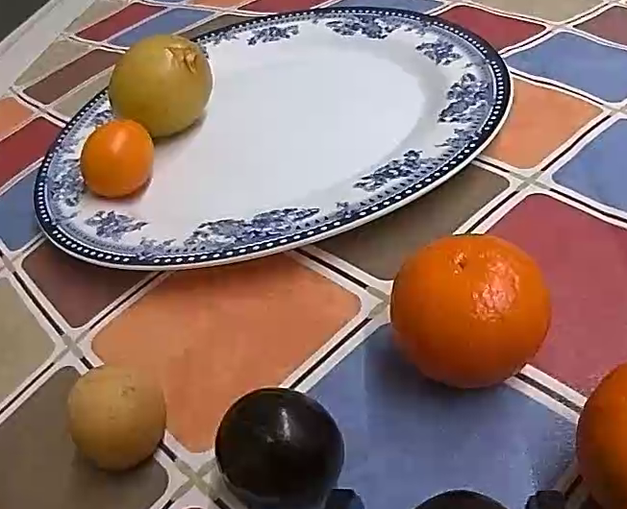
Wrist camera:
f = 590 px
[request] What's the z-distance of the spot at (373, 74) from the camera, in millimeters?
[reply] roughly 280 mm
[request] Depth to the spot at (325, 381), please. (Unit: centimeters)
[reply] roughly 15.7 cm
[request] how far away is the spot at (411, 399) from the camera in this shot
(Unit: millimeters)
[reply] roughly 147 mm
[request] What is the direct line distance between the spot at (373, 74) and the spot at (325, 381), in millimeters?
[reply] roughly 175 mm
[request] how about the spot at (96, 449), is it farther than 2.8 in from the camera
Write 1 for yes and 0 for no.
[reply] 1
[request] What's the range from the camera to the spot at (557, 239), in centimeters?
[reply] roughly 18.0 cm
